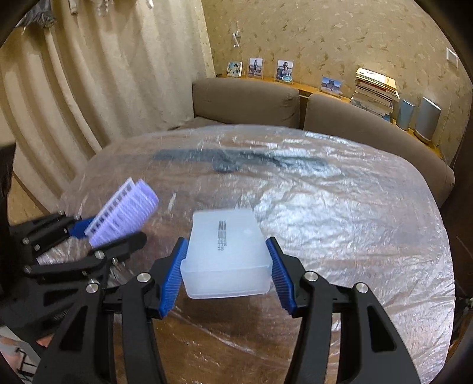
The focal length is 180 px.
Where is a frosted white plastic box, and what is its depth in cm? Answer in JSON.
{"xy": [226, 254], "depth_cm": 10.0}
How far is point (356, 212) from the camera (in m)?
0.16
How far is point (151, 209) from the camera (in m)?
0.15
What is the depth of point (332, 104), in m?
0.70
